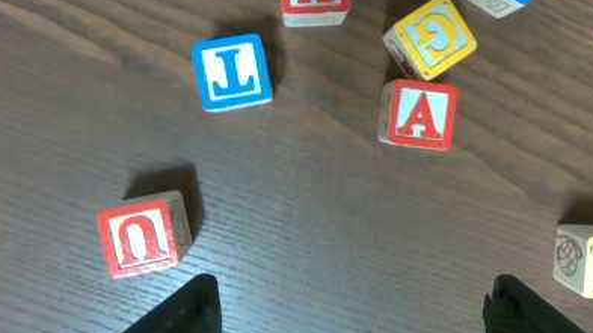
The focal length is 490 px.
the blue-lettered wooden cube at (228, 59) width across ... 3 centimeters.
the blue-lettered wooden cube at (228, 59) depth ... 21 centimeters.
